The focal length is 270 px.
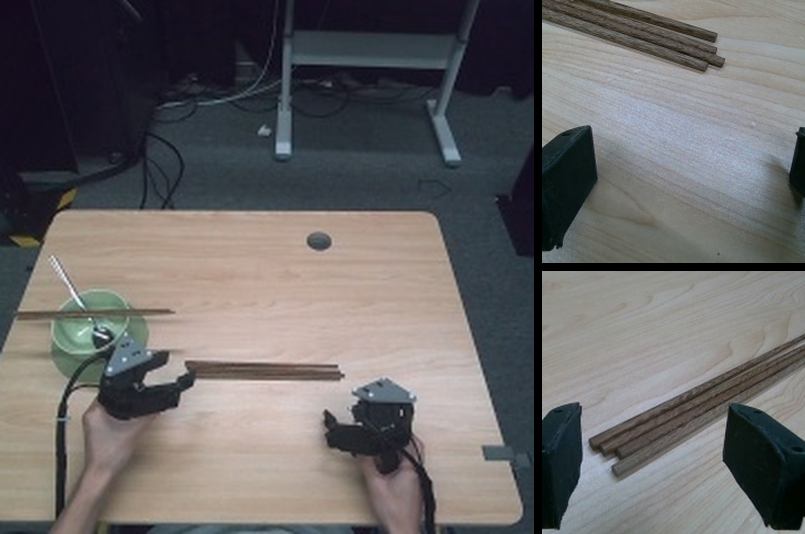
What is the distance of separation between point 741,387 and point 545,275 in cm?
22.8

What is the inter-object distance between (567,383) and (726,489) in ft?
0.41

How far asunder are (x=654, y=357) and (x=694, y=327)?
65 mm

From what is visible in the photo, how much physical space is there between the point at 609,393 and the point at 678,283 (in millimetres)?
191

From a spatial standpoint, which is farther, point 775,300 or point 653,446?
point 775,300

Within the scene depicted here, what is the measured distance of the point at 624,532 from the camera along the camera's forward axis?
5.15 inches

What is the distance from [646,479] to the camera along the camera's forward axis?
15.2 cm

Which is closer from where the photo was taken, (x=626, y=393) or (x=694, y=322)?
(x=626, y=393)

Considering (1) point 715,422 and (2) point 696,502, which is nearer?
(2) point 696,502

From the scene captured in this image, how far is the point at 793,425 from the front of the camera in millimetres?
211

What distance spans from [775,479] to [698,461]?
95mm

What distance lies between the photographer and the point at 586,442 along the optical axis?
157 millimetres

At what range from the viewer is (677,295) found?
0.980 feet

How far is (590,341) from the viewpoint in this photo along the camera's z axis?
0.22m

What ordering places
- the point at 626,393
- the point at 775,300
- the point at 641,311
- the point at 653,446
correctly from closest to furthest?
the point at 653,446 → the point at 626,393 → the point at 641,311 → the point at 775,300

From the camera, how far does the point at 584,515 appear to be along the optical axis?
13.0cm

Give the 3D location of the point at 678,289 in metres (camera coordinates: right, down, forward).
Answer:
(0.004, -0.127, 0.309)

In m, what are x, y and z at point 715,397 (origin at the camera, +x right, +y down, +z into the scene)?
(0.029, -0.003, 0.201)

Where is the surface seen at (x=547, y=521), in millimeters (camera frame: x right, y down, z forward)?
(-34, 32, 67)

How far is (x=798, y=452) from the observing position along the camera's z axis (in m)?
0.07

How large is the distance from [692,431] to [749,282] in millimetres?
258

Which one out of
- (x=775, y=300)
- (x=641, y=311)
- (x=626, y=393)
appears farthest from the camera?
(x=775, y=300)

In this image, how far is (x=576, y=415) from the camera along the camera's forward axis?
8.7 cm
